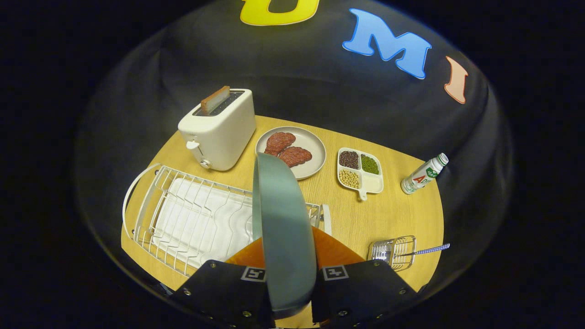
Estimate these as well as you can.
Point to a dish rack. Write "unknown" for anything that's not in the picture.
Answer:
(183,214)
As seen in the photo, which lies farther from the camera: the spot at pixel (215,150) or the spot at pixel (392,180)?
Answer:
the spot at pixel (392,180)
Where along the depth axis is the spot at pixel (405,183), counting from the camera?
Answer:
40.7 cm
